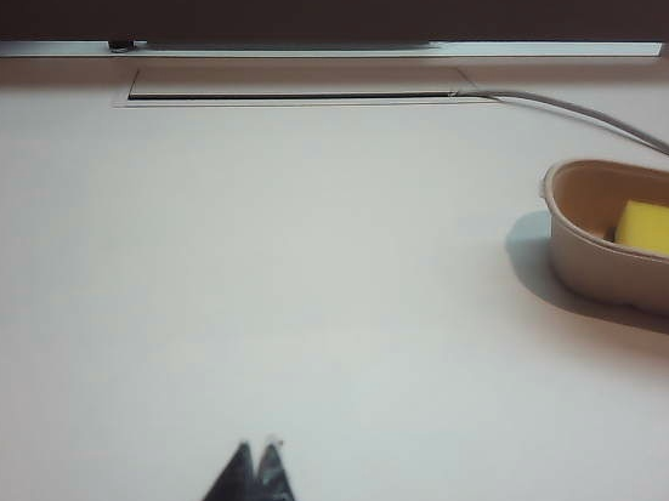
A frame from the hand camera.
What's the spacing between the jaw tips and the lunch box seen at (612, 265) in cm? Answer: 26.5
How far across, left or right, is the yellow cleaning sponge seen at (655, 229) from the jaws in cm? Count left as positive. Answer: -20.7
how far away is the yellow cleaning sponge seen at (655, 229) from the camera in this shot
(Unit: cm) Answer: 32.4
